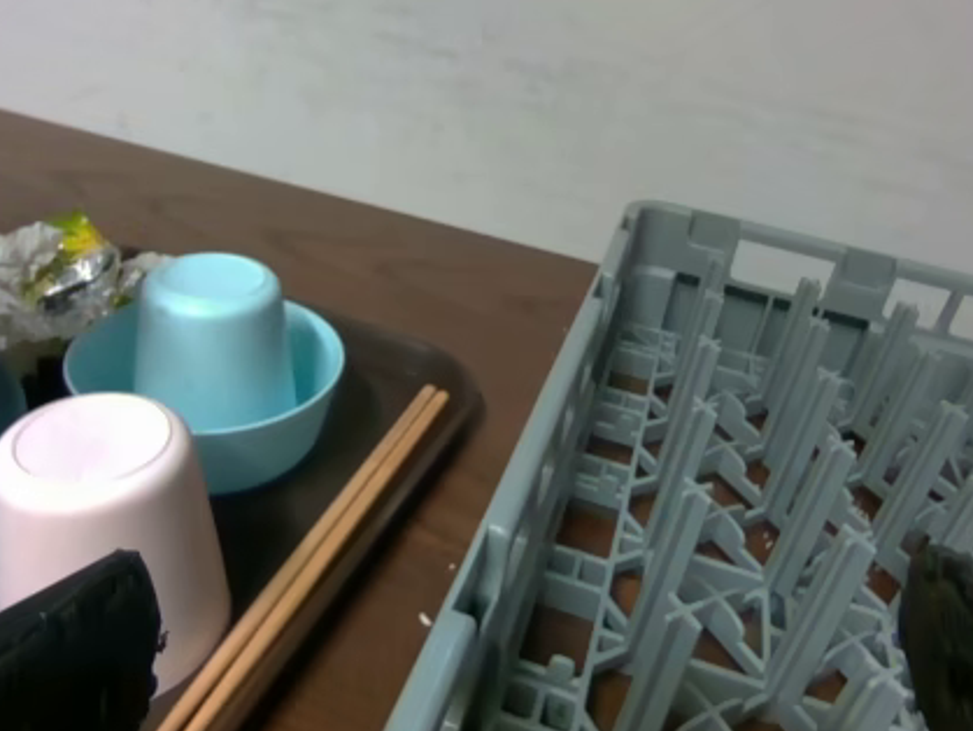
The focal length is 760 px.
Suppose the picture is rotated 180 degrees. Which side of the gripper would the white cup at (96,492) then be on, right or left?

right

Would the centre of the photo get closer to the white cup if the white cup were nudged slightly rightward?

yes

To drag the small blue dish at (247,455) toward the centre of the photo, which way should it be pulled, right or left?

right

